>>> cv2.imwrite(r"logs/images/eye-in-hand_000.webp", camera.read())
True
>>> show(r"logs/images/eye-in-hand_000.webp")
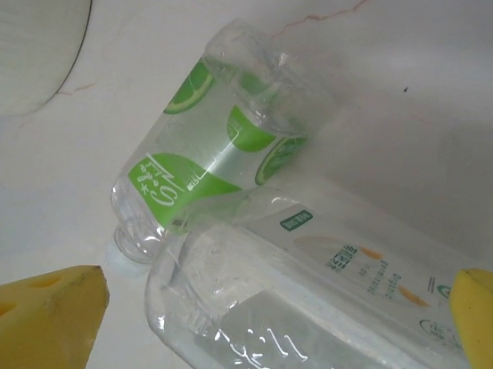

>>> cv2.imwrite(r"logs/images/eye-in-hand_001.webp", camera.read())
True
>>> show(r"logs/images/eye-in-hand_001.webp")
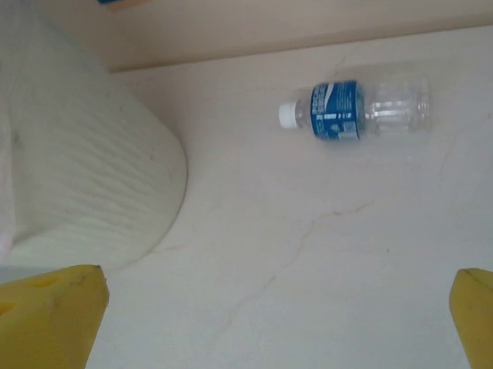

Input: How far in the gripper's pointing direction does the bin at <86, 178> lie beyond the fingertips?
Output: 19.5 cm
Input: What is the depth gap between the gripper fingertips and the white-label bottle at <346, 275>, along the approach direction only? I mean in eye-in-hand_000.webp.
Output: 1.8 cm
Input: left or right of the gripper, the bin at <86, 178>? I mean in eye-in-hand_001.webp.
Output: left
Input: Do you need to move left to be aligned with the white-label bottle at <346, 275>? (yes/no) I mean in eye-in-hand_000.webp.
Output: no
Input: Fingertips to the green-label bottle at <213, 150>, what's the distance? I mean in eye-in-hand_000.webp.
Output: 7.5 cm
